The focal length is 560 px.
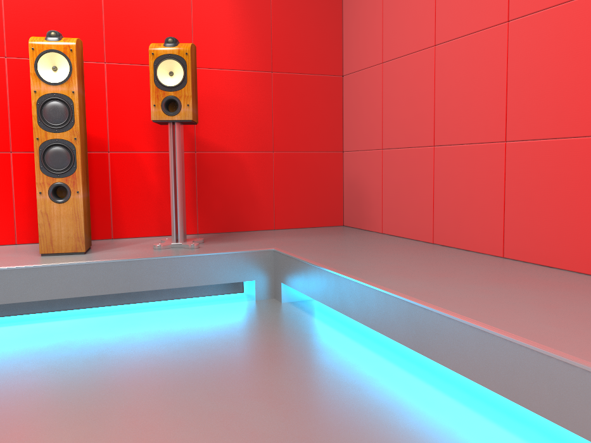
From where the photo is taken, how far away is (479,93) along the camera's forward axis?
2525 mm

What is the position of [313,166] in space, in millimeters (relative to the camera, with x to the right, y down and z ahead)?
(121, -365, 3693)

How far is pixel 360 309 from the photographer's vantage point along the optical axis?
1.99m

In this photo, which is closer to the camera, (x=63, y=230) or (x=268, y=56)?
(x=63, y=230)

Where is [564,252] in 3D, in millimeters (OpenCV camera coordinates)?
(1023, 117, 2140)

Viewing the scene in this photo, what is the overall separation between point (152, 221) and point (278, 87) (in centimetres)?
115

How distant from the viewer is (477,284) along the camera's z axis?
191 centimetres

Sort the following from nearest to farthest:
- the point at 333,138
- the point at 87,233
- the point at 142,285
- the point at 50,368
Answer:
1. the point at 50,368
2. the point at 142,285
3. the point at 87,233
4. the point at 333,138

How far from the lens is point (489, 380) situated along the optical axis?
139 centimetres

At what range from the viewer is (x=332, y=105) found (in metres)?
3.71

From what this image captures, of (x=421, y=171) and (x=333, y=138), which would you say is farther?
(x=333, y=138)

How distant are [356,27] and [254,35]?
64 cm

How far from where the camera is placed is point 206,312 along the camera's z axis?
256 centimetres

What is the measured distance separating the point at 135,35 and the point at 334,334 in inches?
82.4

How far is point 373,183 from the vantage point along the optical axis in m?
3.42

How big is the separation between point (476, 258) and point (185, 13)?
2169 mm

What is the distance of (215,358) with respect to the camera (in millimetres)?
1942

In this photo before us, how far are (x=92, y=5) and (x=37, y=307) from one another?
1.68 meters

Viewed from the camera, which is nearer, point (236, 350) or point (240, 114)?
point (236, 350)

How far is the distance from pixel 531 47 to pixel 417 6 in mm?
862

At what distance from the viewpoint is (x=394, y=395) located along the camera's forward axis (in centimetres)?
162

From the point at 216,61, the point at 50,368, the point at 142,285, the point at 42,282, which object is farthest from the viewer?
the point at 216,61

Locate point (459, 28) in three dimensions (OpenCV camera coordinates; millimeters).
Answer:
(769, -907, 2626)
